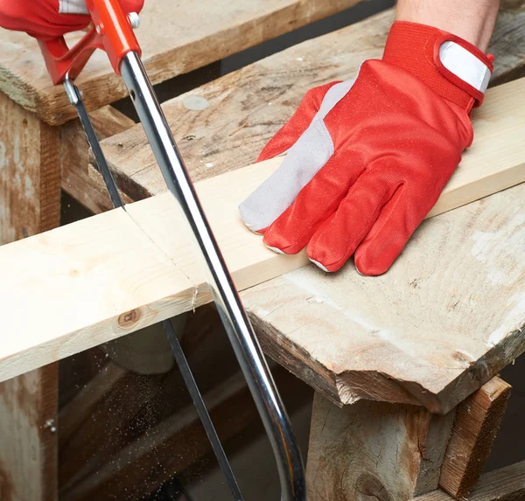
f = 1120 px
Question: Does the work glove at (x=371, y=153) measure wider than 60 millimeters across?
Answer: yep

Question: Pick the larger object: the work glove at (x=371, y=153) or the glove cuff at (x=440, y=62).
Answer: the work glove

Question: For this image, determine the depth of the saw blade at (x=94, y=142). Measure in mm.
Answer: 938 millimeters

